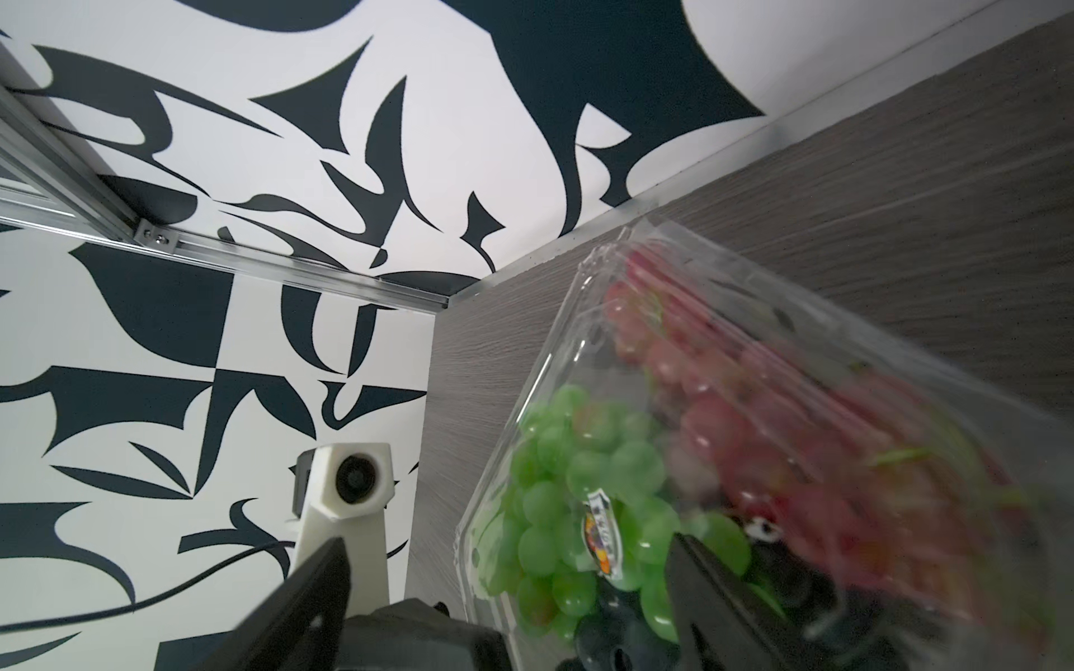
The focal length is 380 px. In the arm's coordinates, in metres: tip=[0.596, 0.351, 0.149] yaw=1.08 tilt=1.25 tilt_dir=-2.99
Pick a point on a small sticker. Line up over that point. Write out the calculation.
Small sticker: pixel (602, 539)
Spot straight below the gripper: (648, 545)
Gap right in the image ≈ -0.018 m
Gap up in the image ≈ 0.000 m
Image right, in the arm's axes = (cos(yaw), sin(yaw)) = (cos(1.08), sin(1.08)) = (0.471, 0.882)
Image up, in the arm's axes = (-sin(yaw), cos(yaw)) = (-0.882, 0.471)
Move = gap right × image right + gap up × image up = -0.018 × (0.471, 0.882) + 0.000 × (-0.882, 0.471) = (-0.008, -0.016) m
Goal = tip + move = (0.596, 0.351) + (-0.008, -0.016) = (0.588, 0.335) m
Distance to move = √((-0.008)² + (-0.016)²) = 0.018 m
Lined up already (within 0.02 m)? 0.018 < 0.02, so yes
